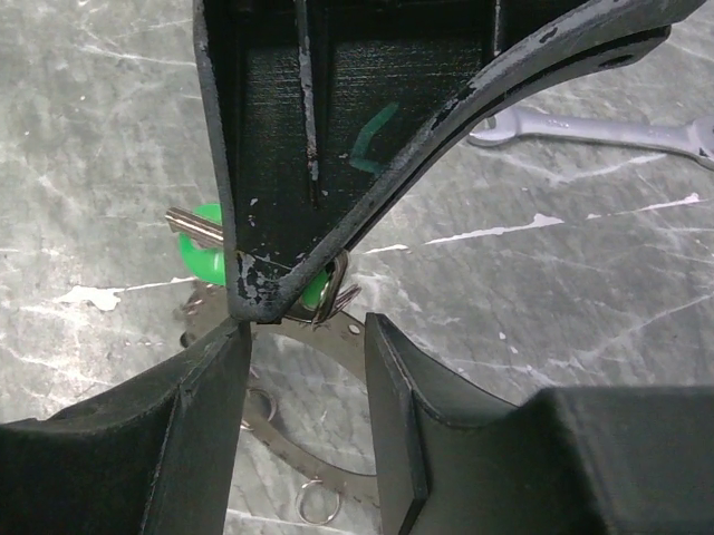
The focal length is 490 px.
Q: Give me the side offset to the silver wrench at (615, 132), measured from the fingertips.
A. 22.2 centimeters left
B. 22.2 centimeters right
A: B
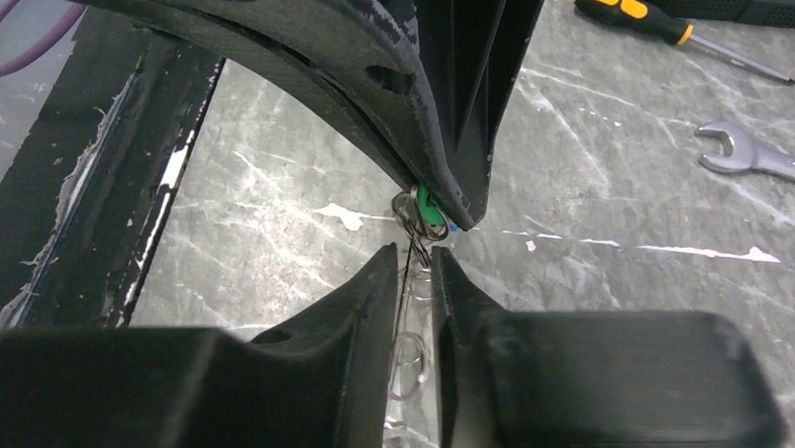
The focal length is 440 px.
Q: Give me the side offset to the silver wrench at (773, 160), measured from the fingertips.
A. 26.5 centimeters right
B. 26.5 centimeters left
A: A
